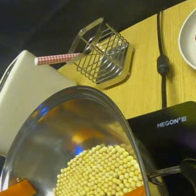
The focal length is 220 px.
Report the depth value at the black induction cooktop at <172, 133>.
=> Maybe 18.9 cm.
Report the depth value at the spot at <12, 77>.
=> Maybe 38.6 cm.
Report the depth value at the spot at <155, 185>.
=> Maybe 10.7 cm.
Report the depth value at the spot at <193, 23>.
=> Maybe 29.4 cm.
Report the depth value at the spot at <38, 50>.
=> Maybe 65.3 cm.
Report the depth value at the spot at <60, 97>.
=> Maybe 25.3 cm.
